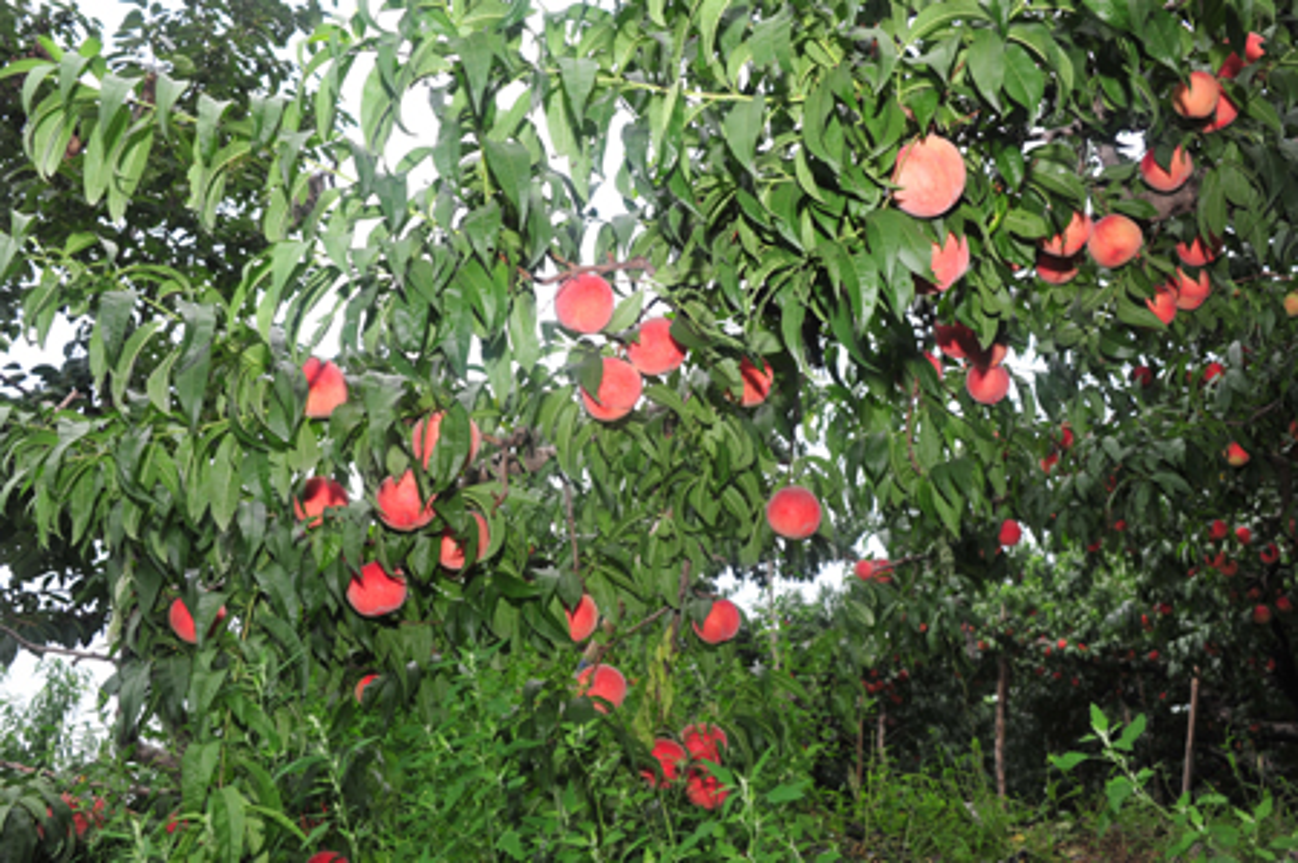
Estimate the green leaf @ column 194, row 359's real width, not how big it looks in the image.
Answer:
3 cm
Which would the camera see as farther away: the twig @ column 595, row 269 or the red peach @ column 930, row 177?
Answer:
the twig
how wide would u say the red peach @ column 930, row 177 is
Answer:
8 cm
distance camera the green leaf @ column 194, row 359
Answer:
151 cm
